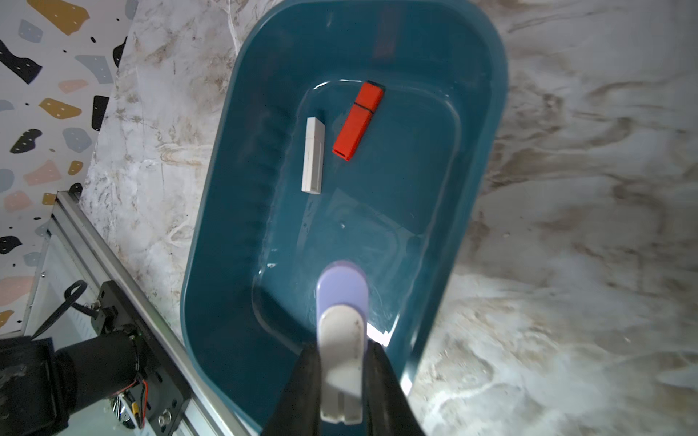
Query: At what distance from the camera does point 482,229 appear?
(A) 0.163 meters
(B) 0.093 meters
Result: A
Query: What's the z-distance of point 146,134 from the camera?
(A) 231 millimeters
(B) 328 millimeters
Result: B
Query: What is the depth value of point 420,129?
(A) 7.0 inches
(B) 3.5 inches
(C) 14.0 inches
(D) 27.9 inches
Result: A
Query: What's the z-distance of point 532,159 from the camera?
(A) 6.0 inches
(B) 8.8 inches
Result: A
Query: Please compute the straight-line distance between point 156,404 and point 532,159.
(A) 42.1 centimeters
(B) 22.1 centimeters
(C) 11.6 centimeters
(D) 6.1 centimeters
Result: A
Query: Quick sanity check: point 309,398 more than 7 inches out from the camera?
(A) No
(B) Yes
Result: A
